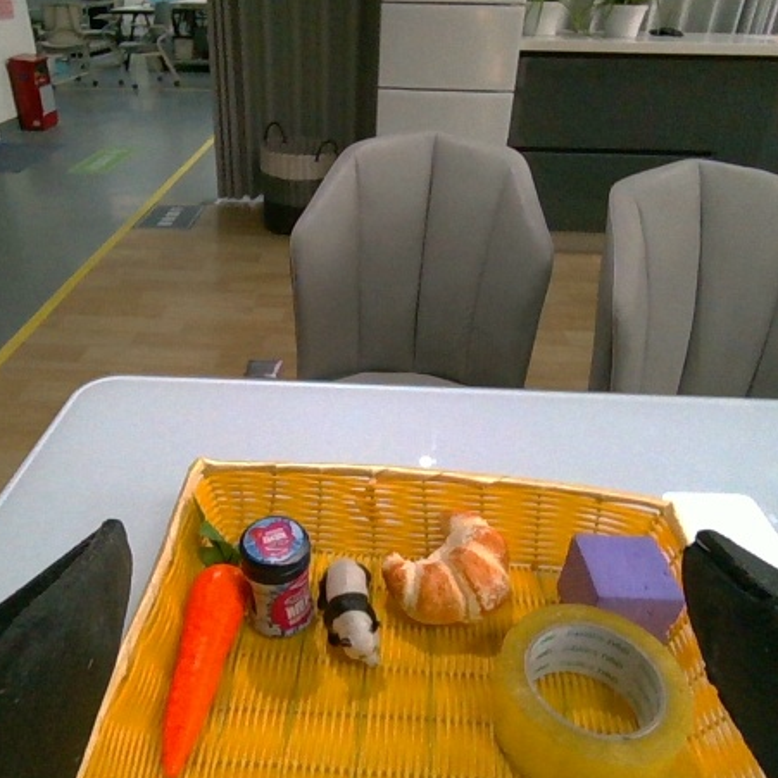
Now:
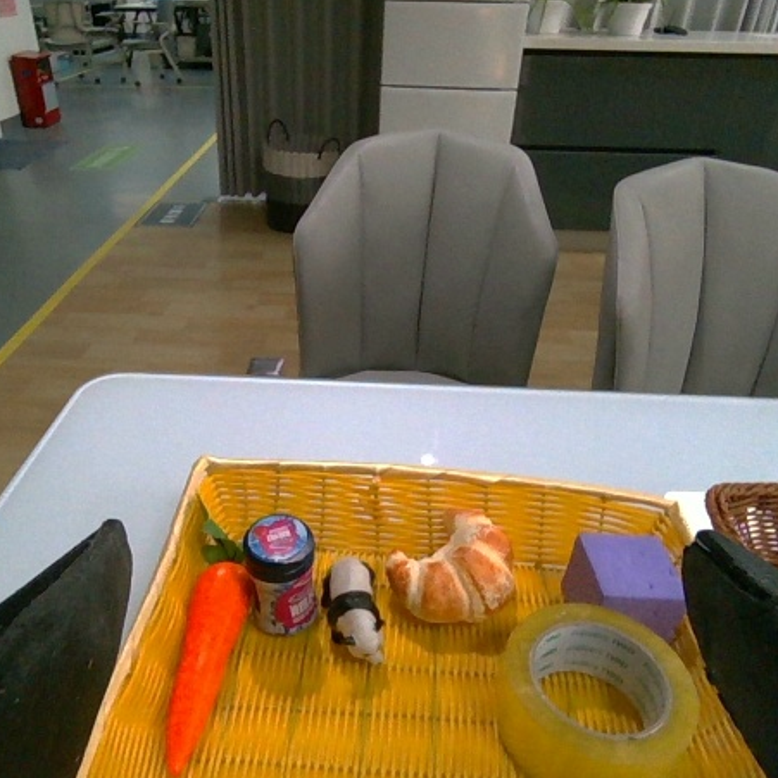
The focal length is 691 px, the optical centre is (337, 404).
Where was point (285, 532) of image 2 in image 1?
[281, 534]
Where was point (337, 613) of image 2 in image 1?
[333, 614]
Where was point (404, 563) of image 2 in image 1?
[400, 564]
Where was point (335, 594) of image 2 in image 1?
[331, 595]
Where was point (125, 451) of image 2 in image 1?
[122, 453]
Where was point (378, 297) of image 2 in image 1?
[375, 299]
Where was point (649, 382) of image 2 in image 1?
[646, 382]
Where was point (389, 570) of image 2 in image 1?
[385, 571]
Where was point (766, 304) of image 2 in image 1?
[762, 305]
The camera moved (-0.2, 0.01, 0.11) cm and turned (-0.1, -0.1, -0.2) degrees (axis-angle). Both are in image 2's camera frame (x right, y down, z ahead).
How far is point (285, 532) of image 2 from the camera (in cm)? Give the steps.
Same point in image 1: (281, 534)
Lens distortion: small
Without the rotation = (281, 534) rotated by (0.1, 0.1, 0.2) degrees = (282, 533)
Disparity in x = 282 - 285 = -3 px, too small to triangulate
Depth ≈ 45.9 cm
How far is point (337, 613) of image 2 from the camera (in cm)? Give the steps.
Same point in image 1: (333, 614)
Lens distortion: small
Without the rotation = (333, 614) rotated by (0.1, 0.1, 0.2) degrees = (333, 613)
Disparity in x = 333 - 337 = -4 px, too small to triangulate
Depth ≈ 46.2 cm
